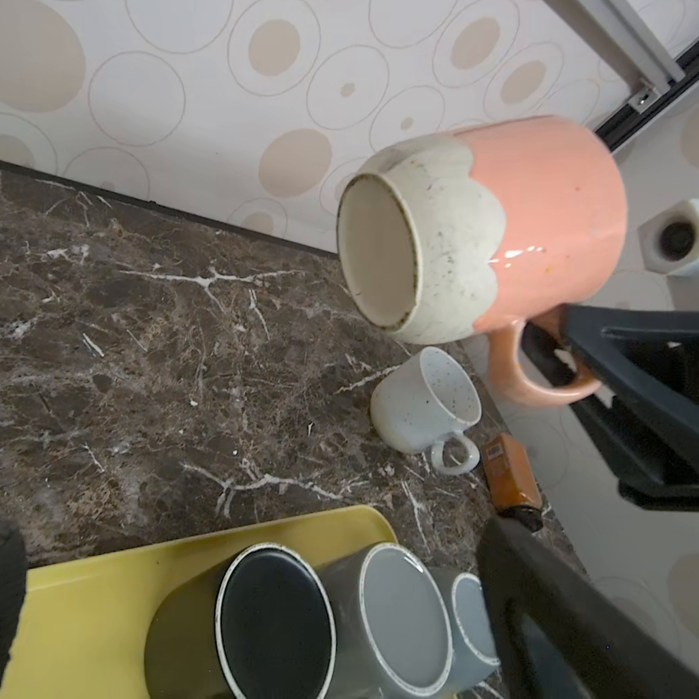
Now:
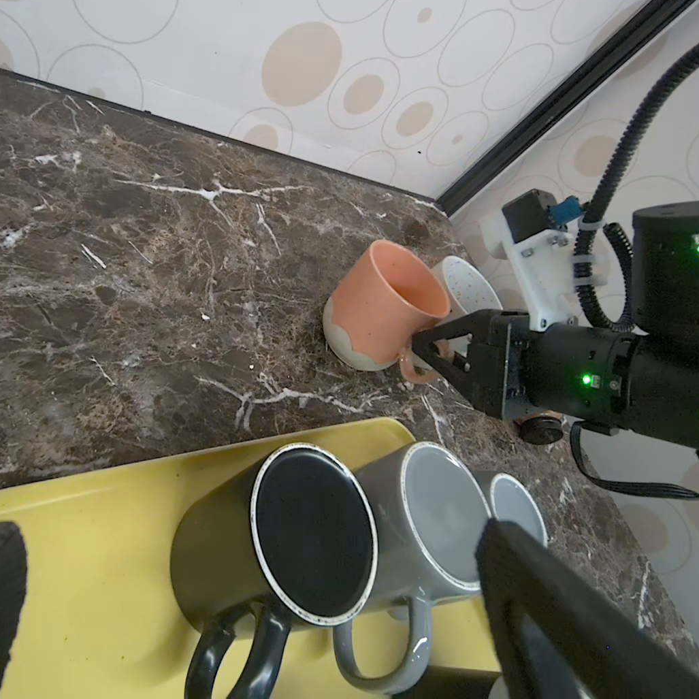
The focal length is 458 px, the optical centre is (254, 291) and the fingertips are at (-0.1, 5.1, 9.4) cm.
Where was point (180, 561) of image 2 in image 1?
[152, 654]
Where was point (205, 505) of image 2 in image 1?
[179, 598]
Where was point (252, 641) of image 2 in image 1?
out of view
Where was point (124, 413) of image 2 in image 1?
[110, 500]
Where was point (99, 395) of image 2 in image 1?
[88, 481]
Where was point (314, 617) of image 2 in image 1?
out of view
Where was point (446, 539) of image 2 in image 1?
[401, 643]
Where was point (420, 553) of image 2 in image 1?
[375, 658]
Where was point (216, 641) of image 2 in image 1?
out of view
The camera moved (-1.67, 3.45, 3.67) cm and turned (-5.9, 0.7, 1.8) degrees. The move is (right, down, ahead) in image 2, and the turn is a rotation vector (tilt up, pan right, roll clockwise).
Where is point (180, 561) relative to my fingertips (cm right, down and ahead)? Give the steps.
Match in image 1: (152, 654)
Lens distortion: small, but non-square pixels can throw off triangulation
Depth by eye ≈ 27.0 cm
Right of the camera ≈ -4.4 cm
Down from the camera ≈ 14.9 cm
From the fingertips = (right, down, depth) - fingertips = (-4.4, 14.9, 27.0) - (-0.1, 5.1, 9.4) = (-4.3, 9.8, 17.6) cm
Would closing now pinch that exact spot? no
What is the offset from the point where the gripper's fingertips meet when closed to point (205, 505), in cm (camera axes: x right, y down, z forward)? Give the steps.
Match in image 1: (179, 598)
Lens distortion: small, but non-square pixels can throw off triangulation
Depth by eye ≈ 26.9 cm
Right of the camera ≈ -2.8 cm
Down from the camera ≈ 11.8 cm
From the fingertips = (right, down, depth) - fingertips = (-2.8, 11.8, 26.9) - (-0.1, 5.1, 9.4) = (-2.7, 6.7, 17.5) cm
Would closing now pinch that exact spot? no
